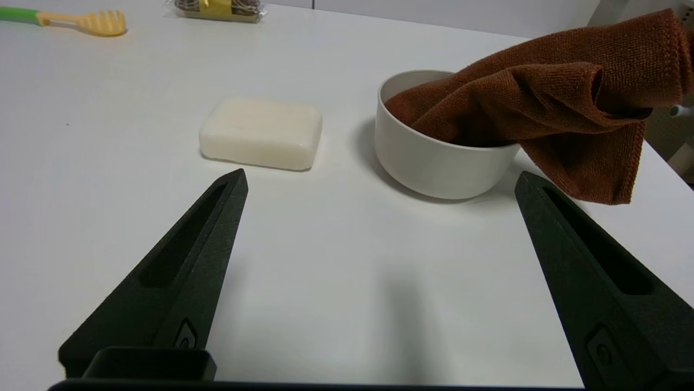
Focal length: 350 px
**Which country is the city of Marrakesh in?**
Marrakesh is in Morocco.

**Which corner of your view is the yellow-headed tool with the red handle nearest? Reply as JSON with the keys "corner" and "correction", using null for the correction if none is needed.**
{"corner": "top left", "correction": "The handle is green, not red."}

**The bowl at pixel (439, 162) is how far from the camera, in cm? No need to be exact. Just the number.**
24

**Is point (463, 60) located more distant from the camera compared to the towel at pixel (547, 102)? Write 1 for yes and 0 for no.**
1

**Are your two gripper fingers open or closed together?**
Open, spread apart

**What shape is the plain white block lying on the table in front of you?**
It is a rectangular block with rounded corners.

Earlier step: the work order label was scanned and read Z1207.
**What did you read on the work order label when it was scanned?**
The work order label read Z1207.

